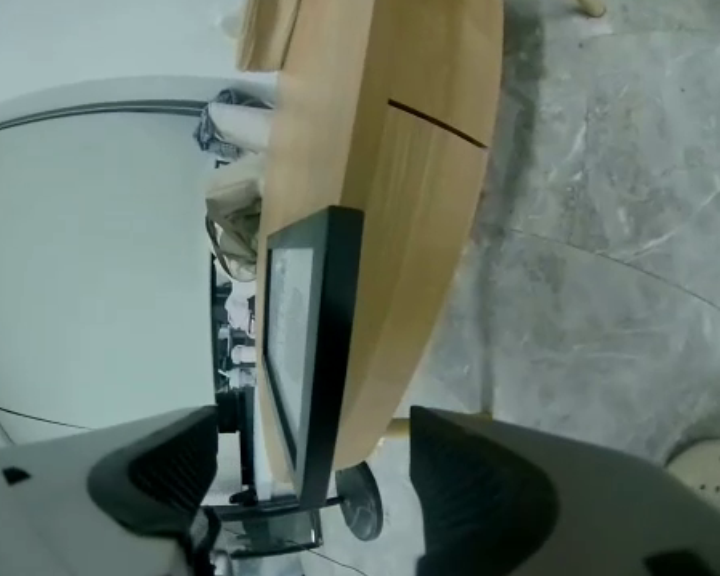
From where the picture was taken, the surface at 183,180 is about 764 millimeters away.
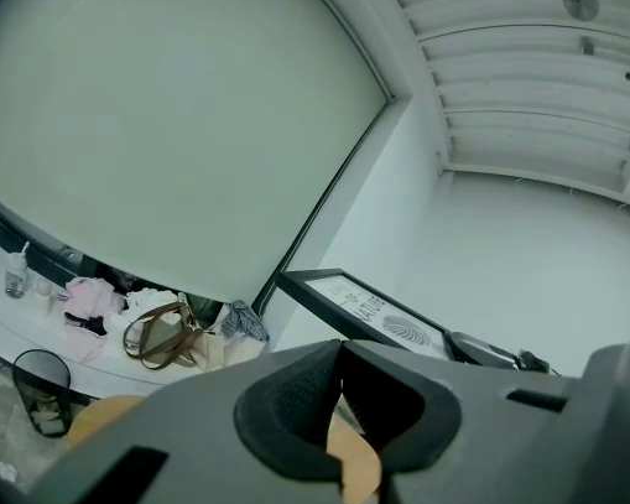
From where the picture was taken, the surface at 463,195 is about 1697 millimeters away.
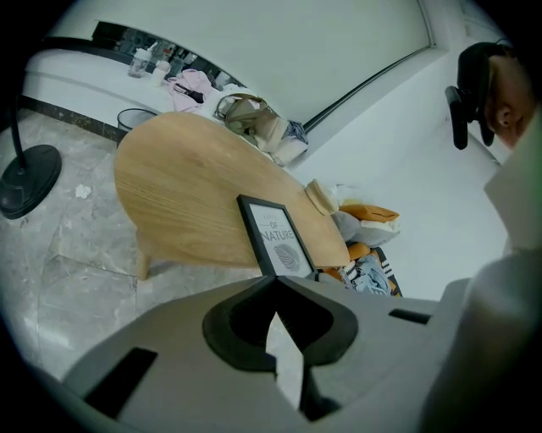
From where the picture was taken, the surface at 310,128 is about 904 millimeters away.
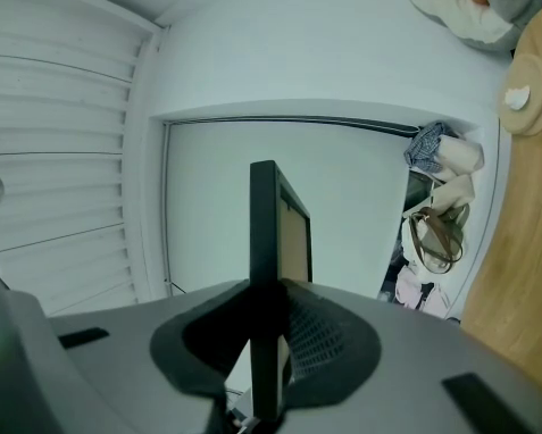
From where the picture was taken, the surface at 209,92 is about 907 millimeters away.
